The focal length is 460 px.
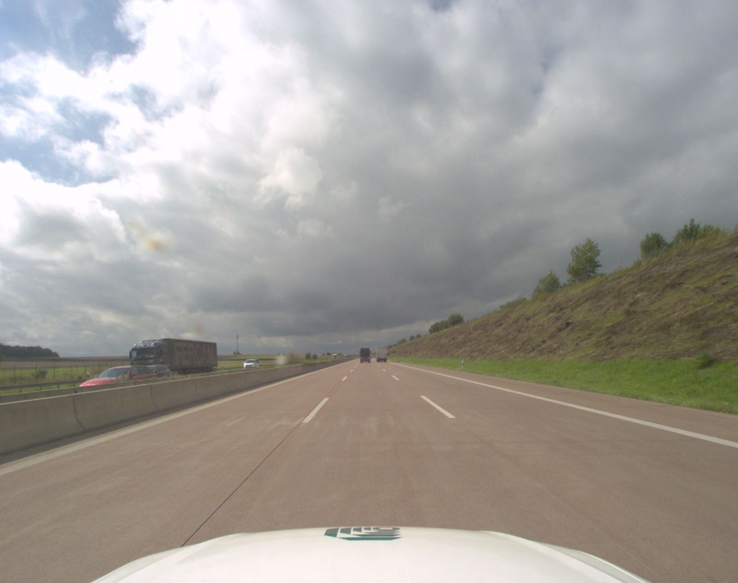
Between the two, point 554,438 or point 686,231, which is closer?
point 554,438

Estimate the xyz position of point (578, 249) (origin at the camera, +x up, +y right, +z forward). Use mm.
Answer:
(5402, 28729, 65429)

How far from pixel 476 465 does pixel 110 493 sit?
4.58m

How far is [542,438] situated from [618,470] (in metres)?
2.28

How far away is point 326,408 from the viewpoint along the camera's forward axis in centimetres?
1301

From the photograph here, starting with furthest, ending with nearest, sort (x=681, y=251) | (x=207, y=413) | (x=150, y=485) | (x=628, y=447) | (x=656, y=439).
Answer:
(x=681, y=251) > (x=207, y=413) > (x=656, y=439) > (x=628, y=447) > (x=150, y=485)

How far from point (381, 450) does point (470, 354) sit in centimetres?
5958

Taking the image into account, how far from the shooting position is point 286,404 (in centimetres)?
1436

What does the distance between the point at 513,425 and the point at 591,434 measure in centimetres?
158

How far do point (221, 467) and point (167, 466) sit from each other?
0.85 m

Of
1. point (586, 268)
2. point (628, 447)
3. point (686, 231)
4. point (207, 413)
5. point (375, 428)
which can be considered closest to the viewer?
point (628, 447)

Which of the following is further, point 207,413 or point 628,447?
point 207,413

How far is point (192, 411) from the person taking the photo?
505 inches

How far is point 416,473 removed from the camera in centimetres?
568

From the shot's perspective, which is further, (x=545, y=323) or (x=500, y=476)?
(x=545, y=323)

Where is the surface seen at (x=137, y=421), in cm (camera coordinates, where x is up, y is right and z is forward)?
(-316, -574, 1090)

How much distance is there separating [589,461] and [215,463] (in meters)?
5.30

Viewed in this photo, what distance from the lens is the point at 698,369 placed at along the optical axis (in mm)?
18728

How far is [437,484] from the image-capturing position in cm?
510

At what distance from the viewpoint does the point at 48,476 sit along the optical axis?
570cm

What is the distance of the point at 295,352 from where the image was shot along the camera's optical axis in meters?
46.8

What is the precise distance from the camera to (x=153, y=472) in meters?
5.84

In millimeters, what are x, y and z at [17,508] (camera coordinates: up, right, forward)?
(-2235, -3689, 4456)
